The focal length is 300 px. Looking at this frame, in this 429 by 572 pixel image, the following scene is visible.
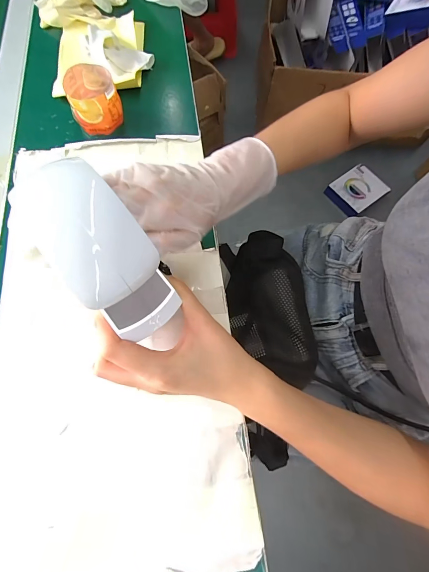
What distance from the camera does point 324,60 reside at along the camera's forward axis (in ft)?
3.19

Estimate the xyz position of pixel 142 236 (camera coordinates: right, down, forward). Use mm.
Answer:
(-45, -32, 178)

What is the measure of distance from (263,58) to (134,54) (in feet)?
3.12

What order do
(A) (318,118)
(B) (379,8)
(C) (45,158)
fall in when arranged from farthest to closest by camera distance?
(B) (379,8), (C) (45,158), (A) (318,118)

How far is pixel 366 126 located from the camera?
0.32m

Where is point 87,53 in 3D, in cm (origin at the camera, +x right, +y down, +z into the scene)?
(-19.4, -35.6, 40.4)

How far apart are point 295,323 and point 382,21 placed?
1.07m

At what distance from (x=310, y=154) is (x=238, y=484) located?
0.35m

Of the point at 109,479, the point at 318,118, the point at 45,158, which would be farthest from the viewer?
the point at 45,158

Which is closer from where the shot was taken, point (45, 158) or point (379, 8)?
point (45, 158)

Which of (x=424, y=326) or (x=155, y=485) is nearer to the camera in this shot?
(x=424, y=326)

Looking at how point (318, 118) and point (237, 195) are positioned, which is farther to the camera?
point (318, 118)

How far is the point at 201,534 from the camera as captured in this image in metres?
0.27

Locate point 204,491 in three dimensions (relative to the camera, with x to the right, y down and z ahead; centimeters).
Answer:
(-1.0, 17.2, 27.5)

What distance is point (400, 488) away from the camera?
29.1 cm

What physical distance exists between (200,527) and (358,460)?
146 millimetres

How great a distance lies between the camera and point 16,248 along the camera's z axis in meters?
0.32

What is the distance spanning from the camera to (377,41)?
0.89m

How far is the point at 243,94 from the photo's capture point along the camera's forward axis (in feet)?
4.74

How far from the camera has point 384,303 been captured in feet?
1.16

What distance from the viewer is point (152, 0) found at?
1.451ft

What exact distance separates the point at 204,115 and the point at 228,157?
90.0 centimetres

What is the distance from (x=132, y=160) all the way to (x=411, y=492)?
45.2 centimetres
